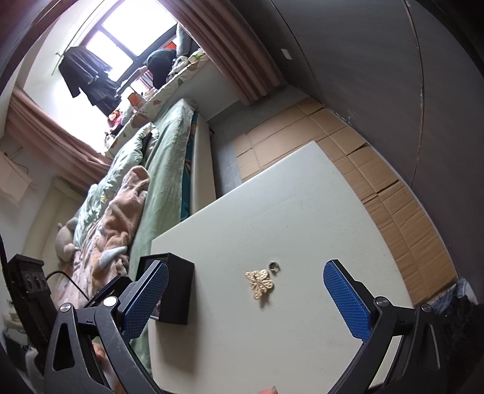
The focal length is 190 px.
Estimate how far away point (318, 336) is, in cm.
15.5
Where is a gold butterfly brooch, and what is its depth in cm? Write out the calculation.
Location: (260, 283)
Edge pixels: (251, 286), (270, 279)
Size in the image = √((270 - 251)² + (286 - 279)²) = 20 px
Physical size ≈ 2.6 cm
Depth = focal length × physical size / size in the image = 190 × 2.6 / 20 = 24.7 cm
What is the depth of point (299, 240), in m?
0.229
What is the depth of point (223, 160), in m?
1.267
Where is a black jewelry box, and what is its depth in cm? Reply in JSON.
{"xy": [177, 292], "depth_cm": 26.1}
